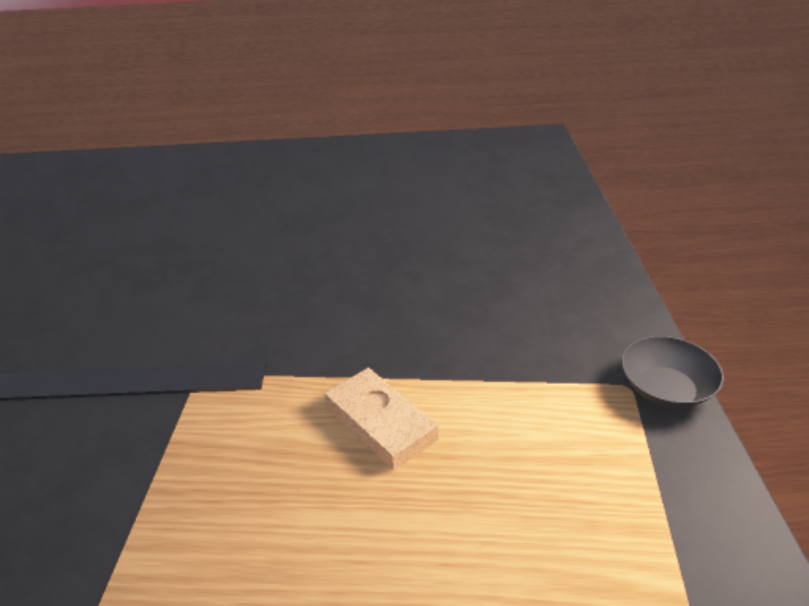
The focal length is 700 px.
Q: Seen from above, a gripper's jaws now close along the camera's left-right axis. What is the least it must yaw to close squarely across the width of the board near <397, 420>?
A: 39°
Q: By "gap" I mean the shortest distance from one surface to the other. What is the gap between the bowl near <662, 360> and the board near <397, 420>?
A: 179 mm
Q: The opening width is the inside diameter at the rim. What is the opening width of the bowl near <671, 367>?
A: 86 mm
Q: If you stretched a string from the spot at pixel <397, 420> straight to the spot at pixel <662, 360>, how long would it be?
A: 267 mm
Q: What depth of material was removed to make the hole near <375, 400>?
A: 4 mm
